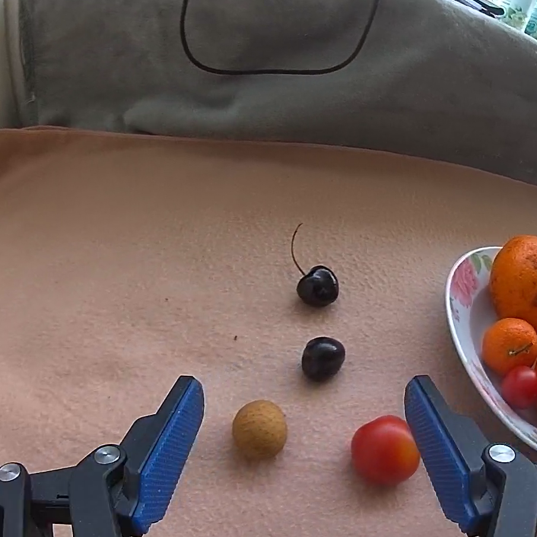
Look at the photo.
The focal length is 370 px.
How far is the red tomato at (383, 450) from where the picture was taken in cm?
14 centimeters
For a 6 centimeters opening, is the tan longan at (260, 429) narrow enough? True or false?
True
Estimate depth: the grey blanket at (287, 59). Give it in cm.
27 centimeters
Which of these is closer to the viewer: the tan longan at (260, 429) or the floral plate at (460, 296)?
The tan longan
